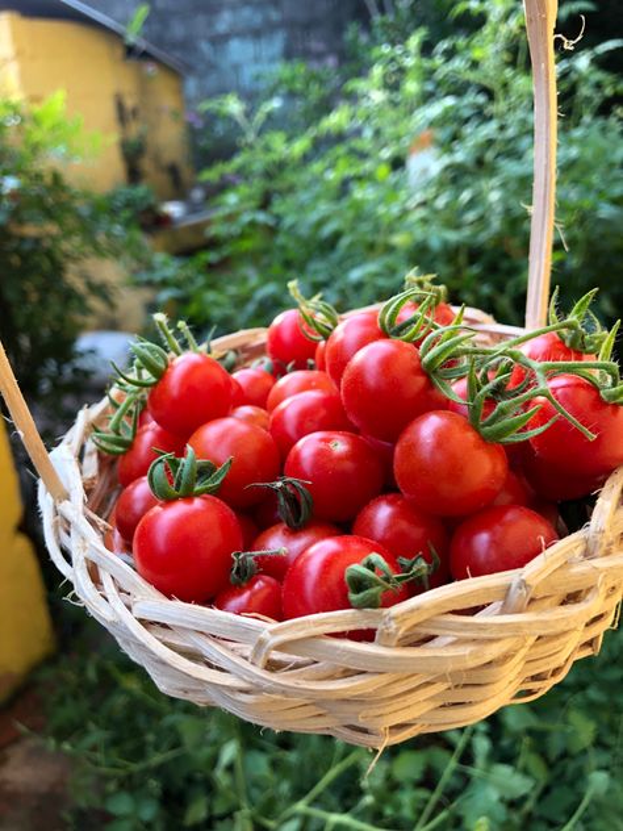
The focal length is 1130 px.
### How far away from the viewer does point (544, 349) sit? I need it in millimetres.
306 millimeters

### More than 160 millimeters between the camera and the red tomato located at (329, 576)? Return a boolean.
True

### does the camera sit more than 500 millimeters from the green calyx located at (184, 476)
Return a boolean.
False

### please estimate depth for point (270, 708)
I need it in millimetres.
258 millimeters

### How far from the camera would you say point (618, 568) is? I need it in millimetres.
265 millimeters

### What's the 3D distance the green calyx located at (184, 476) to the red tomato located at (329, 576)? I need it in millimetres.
51 millimeters

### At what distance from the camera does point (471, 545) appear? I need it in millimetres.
283 millimeters

